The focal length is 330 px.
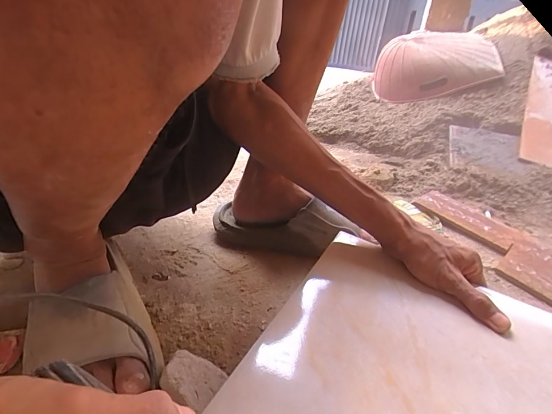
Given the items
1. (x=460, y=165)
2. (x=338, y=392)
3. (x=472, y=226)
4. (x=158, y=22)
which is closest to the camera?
(x=158, y=22)

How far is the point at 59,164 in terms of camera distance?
0.181 metres

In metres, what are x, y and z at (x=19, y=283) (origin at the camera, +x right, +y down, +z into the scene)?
(-0.383, 0.114, 0.495)

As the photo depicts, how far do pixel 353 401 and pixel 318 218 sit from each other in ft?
0.950

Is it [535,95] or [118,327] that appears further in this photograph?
[535,95]

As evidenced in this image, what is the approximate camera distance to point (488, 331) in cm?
33.5

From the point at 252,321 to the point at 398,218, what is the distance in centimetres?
22.7

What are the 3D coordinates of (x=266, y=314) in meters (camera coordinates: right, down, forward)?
(-0.013, 0.145, 0.444)

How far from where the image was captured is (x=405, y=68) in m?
1.089

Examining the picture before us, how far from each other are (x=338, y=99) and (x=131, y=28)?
3.971ft

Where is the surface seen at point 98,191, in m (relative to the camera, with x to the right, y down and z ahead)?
(-0.115, -0.010, 0.215)

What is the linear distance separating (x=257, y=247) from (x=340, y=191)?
0.199 metres

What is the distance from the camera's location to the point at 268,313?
1.466 feet

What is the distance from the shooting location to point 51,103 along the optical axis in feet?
0.488

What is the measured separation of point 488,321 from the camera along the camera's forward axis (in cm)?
34.0

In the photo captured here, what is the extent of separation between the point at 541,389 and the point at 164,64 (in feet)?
1.250

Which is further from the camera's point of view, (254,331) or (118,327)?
(254,331)

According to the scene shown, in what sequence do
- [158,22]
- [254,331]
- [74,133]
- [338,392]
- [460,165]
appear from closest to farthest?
[158,22] → [74,133] → [338,392] → [254,331] → [460,165]

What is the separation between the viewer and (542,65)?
3.446ft

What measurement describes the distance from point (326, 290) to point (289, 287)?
0.136 meters

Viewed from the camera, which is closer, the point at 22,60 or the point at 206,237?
the point at 22,60

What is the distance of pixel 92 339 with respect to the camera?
1.113 ft

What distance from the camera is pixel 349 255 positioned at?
16.48 inches
